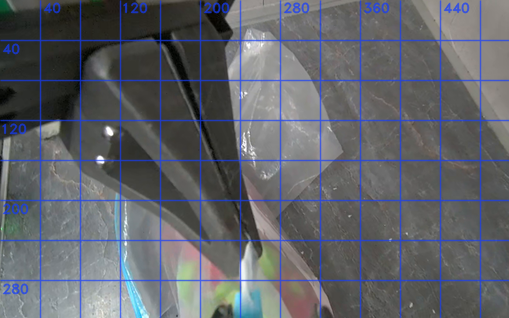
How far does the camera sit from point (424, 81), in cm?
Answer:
approximately 50.5 cm
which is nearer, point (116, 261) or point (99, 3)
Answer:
point (99, 3)
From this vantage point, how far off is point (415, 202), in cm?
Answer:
approximately 43.5 cm
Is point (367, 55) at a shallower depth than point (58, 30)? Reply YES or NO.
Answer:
NO
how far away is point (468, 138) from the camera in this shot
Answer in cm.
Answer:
approximately 46.3 cm
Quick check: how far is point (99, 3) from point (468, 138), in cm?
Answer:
approximately 52.0 cm
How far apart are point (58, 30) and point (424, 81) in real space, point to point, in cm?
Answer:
approximately 53.9 cm
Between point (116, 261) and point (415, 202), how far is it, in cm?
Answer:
approximately 39.8 cm
